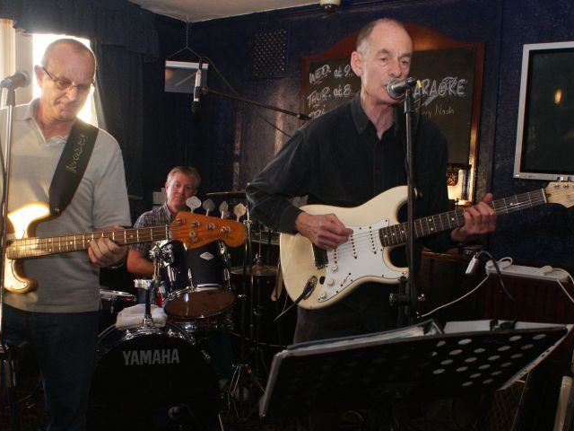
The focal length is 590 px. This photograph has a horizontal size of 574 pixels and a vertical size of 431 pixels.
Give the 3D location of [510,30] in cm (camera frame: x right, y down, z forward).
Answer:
(162, -133, 427)

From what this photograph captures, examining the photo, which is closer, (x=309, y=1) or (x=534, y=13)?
(x=534, y=13)

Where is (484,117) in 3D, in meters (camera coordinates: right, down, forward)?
(1.52, -0.76, 4.55)

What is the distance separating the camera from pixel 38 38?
5.01m

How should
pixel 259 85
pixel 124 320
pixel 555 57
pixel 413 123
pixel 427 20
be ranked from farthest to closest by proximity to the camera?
pixel 259 85
pixel 427 20
pixel 555 57
pixel 124 320
pixel 413 123

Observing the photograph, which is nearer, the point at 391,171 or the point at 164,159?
the point at 391,171

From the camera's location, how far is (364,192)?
7.81 feet

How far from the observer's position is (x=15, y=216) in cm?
225

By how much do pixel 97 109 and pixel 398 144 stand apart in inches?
144

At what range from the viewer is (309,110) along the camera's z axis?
551 cm

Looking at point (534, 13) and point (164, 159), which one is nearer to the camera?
point (534, 13)

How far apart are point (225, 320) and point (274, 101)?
282 cm

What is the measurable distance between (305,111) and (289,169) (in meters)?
3.25

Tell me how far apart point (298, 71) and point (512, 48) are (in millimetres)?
2079

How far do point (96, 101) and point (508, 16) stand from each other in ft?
11.4

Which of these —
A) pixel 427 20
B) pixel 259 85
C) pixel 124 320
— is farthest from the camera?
pixel 259 85

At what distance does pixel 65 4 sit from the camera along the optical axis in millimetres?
4779

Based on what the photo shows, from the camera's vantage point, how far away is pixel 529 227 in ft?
14.1

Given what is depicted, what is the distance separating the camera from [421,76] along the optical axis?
4.82 m

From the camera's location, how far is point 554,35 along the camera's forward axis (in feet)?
13.4

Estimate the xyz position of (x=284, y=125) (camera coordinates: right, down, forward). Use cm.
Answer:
(-2, -88, 577)

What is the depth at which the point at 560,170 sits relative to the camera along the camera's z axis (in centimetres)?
406

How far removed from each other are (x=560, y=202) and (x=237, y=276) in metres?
2.80
